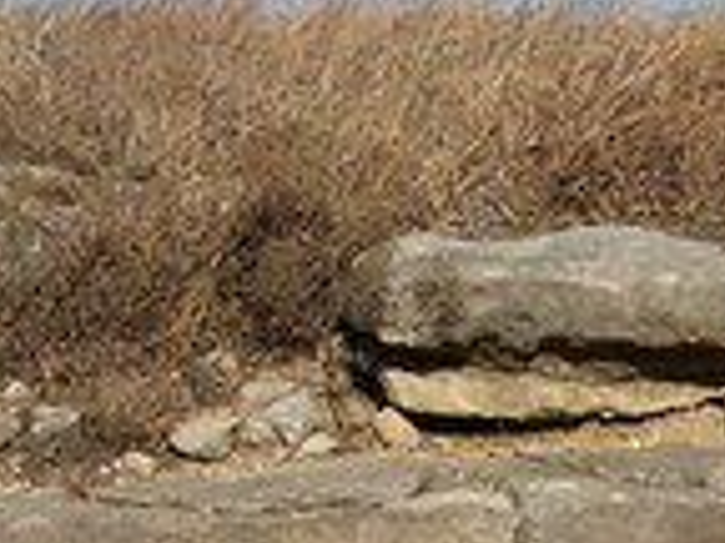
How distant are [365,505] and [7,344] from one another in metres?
1.30

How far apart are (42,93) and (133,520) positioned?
2320 mm

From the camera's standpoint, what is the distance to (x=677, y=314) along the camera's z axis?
5.12 metres

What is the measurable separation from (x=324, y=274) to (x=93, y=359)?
1.99 feet

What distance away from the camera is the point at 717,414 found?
5285 millimetres

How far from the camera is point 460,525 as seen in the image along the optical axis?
4.77 metres

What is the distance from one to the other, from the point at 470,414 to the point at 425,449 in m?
0.15

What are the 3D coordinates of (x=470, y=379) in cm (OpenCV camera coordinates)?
(25, 25, 525)

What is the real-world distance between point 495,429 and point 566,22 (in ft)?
7.63

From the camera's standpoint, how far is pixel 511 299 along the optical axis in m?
5.12

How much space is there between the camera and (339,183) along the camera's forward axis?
6036mm

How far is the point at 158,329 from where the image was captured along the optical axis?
575cm

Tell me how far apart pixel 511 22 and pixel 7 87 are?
158 cm

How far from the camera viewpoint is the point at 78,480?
16.8ft

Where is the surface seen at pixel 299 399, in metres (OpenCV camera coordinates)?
(-0.14, 0.30, 5.46)

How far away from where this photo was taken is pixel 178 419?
5.46 metres

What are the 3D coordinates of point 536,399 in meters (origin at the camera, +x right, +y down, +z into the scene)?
(0.40, 0.29, 5.21)

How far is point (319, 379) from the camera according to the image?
5.64m
